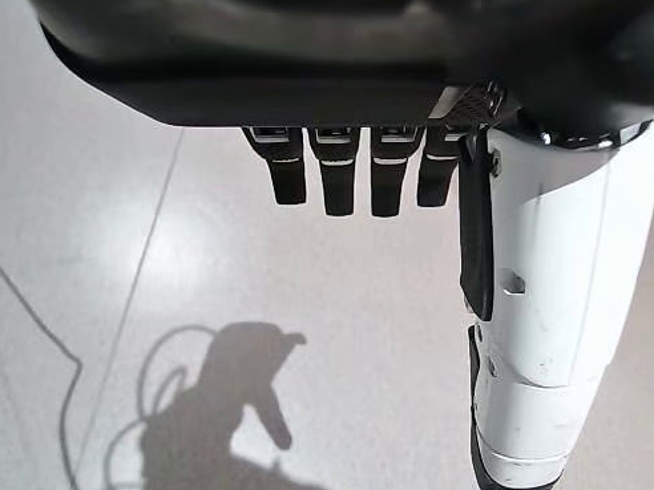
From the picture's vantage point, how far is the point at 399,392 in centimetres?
58.1

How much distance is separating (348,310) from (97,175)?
1.292ft

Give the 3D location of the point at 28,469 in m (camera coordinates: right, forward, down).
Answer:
(-0.303, 0.471, 0.229)

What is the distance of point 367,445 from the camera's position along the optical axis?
1.779ft

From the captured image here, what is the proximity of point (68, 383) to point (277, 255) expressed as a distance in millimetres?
282

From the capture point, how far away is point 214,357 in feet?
1.80

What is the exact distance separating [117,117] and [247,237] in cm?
26.9

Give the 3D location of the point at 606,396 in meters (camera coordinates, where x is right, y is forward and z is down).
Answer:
(0.437, 0.643, 0.237)

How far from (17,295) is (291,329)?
32.3 centimetres

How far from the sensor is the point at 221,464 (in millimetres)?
502

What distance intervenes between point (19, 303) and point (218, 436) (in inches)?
11.03

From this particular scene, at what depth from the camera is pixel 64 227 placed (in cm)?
58.6

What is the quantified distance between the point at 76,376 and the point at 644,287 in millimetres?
902

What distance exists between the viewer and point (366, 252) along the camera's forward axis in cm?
66.4

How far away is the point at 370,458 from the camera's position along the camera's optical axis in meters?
0.54

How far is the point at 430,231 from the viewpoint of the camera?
2.324 ft

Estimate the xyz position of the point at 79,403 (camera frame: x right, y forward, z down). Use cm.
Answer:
(-27.1, 50.3, 17.4)

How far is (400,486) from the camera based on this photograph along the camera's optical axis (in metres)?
0.53
